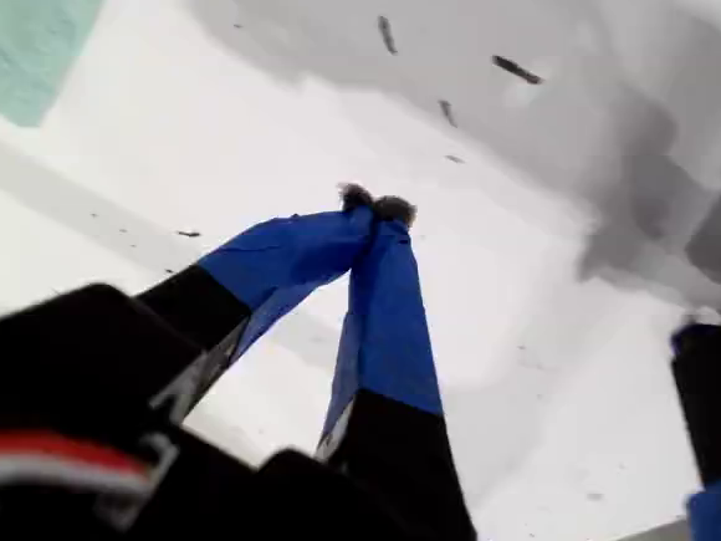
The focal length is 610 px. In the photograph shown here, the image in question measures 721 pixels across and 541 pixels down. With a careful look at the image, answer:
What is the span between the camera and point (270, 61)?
211 millimetres

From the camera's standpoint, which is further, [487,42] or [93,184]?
[93,184]

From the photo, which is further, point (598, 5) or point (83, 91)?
point (83, 91)

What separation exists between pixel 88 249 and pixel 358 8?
7.40 inches

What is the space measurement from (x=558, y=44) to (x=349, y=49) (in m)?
0.065

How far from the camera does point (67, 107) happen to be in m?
0.249

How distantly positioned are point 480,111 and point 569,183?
0.130 ft

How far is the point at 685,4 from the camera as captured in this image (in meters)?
0.168

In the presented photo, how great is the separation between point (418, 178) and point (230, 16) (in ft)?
0.276

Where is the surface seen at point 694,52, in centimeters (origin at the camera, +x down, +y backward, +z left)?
(-6.1, -17.5, -9.4)

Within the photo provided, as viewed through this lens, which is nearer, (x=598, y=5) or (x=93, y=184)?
(x=598, y=5)

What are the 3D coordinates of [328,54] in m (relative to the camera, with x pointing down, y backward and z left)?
(-0.072, -0.204, 0.011)

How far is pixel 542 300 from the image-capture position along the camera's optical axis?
0.794 feet

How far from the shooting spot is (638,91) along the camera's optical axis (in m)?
0.184

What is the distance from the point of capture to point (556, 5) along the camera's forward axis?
0.175m

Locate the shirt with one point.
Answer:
(21,37)

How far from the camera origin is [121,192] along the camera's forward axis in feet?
0.885

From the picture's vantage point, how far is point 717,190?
0.197 m
